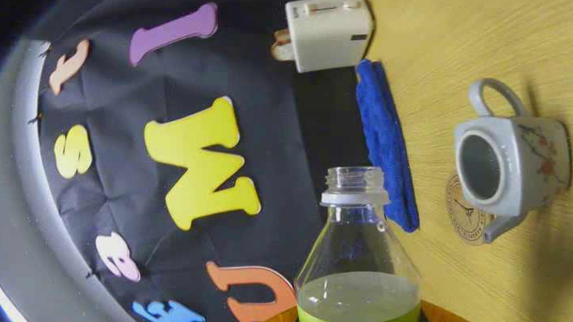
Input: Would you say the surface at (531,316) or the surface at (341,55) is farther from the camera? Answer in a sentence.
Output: The surface at (341,55) is more distant.
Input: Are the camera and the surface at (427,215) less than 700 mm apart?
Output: yes
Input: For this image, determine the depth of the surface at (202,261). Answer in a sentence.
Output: That's 649 mm.
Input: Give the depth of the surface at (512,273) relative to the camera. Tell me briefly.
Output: 127 mm from the camera.
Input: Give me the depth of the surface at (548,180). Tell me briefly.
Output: About 74 mm.
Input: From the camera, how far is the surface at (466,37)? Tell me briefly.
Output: Somewhere near 152 mm.
